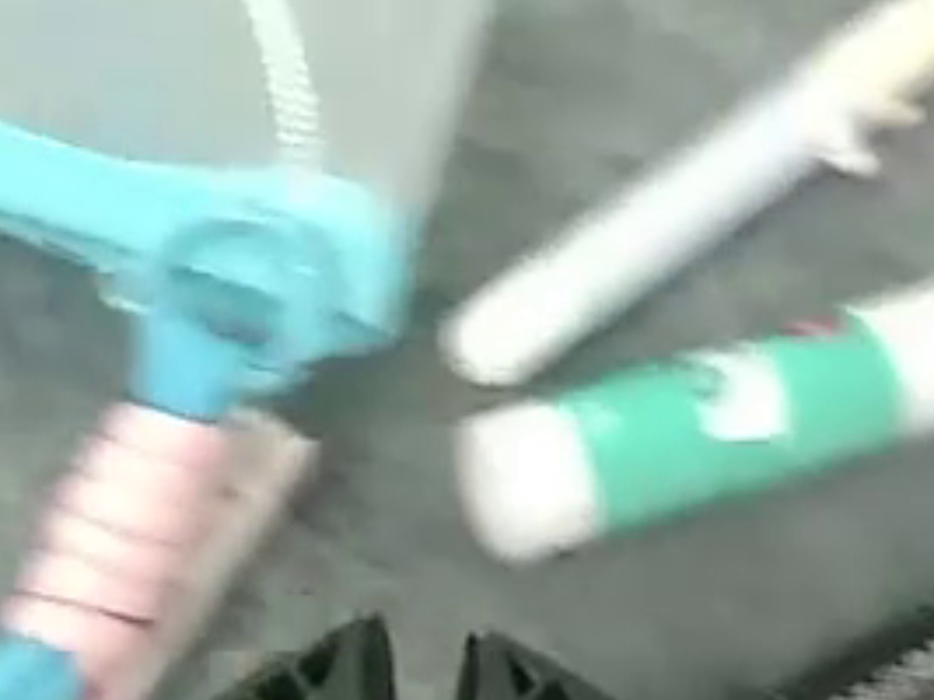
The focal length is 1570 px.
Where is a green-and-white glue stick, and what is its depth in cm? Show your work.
Position in the image: (641, 446)
Edge pixels: (730, 346), (771, 484)
Size in pixels = √((771 − 730)² + (484 − 346)²) = 144 px
True size ≈ 2.0 cm
Depth = focal length × true size ÷ size in pixels = 1570 × 2.0 ÷ 144 = 21.8 cm
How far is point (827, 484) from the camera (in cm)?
22.8
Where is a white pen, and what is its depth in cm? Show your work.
Position in the image: (876, 68)
Edge pixels: (787, 75), (859, 174)
Size in pixels = √((859 − 787)² + (174 − 75)²) = 122 px
True size ≈ 1.8 cm
Depth = focal length × true size ÷ size in pixels = 1570 × 1.8 ÷ 122 = 23.2 cm
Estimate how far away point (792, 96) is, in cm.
23.2
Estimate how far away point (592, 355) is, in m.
0.23
